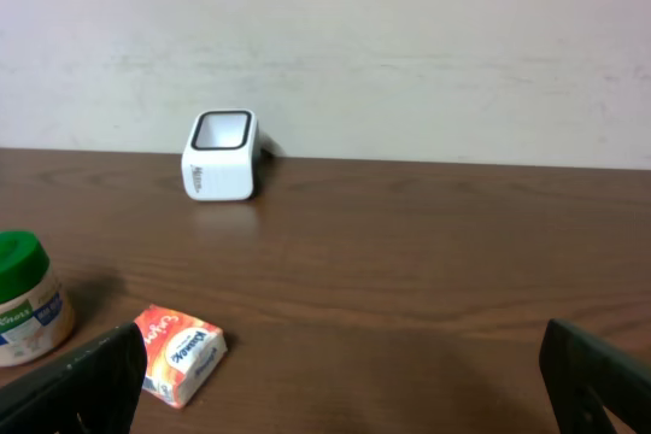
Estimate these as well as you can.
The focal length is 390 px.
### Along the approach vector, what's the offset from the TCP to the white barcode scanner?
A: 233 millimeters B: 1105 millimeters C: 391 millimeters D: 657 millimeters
C

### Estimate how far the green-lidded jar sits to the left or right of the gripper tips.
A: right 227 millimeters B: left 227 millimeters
B

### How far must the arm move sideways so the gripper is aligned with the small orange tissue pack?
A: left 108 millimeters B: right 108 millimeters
A

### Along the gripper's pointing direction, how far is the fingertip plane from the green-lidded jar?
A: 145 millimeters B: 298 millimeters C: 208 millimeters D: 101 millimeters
A

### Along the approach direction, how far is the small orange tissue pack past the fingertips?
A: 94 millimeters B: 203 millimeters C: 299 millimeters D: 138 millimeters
D

